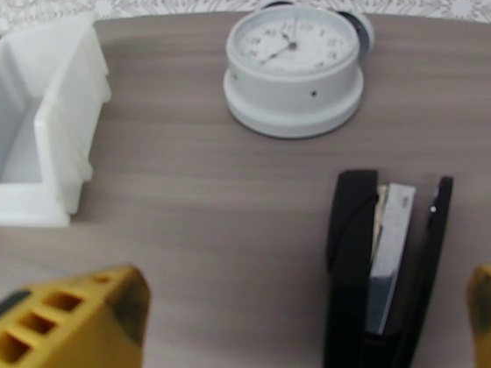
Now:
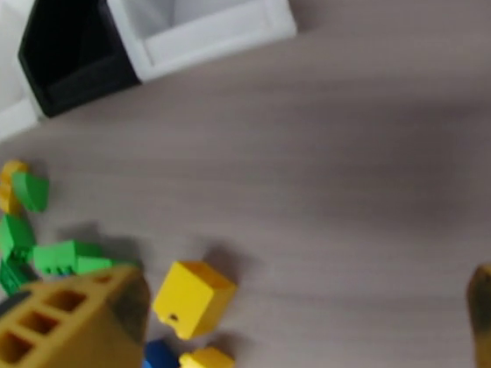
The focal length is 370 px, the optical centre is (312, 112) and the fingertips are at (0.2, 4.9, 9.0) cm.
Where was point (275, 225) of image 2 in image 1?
out of view
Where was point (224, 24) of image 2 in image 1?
[13, 198]
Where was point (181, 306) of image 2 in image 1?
out of view
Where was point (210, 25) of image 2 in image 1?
[4, 194]
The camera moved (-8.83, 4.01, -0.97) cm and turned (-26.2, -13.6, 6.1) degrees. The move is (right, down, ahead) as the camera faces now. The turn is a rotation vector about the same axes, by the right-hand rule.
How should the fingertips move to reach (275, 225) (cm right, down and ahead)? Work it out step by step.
Same point in image 1: out of view, so can't triangulate
Estimated depth ≈ 21.6 cm
Right of the camera ≈ -2.3 cm
Down from the camera ≈ 6.9 cm
Offset = (right, down, depth) - fingertips = (-2.3, 6.9, 21.6) - (0.2, 4.9, 9.0) = (-2.5, 2.0, 12.6) cm
Would the fingertips close on that exact spot? no
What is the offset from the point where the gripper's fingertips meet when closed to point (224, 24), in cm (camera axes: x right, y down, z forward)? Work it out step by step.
Same point in image 1: (13, 198)
Lens distortion: too large to triangulate
Estimated depth ≈ 22.9 cm
Right of the camera ≈ -5.7 cm
Down from the camera ≈ -5.7 cm
Offset = (right, down, depth) - fingertips = (-5.7, -5.7, 22.9) - (0.2, 4.9, 9.0) = (-5.9, -10.6, 13.9) cm
Would the fingertips close on that exact spot? no
